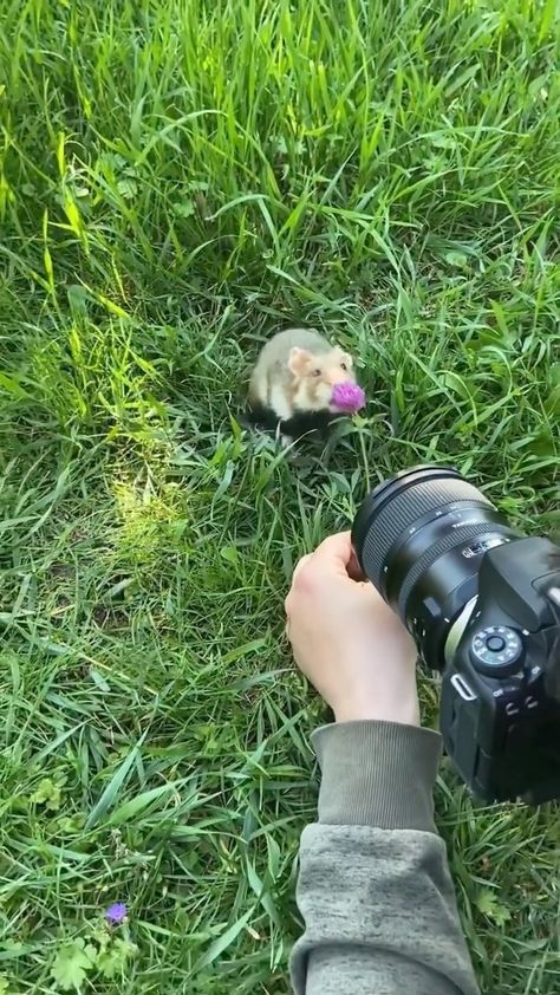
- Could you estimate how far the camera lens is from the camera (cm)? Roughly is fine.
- roughly 105 cm
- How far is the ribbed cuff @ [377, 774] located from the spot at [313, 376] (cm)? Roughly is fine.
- roughly 35 cm
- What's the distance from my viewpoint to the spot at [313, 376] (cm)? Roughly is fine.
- roughly 125 cm
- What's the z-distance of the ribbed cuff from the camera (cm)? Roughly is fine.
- roughly 105 cm
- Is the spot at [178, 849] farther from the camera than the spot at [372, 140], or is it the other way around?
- the spot at [372, 140]
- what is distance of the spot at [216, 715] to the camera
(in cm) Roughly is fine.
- roughly 120 cm
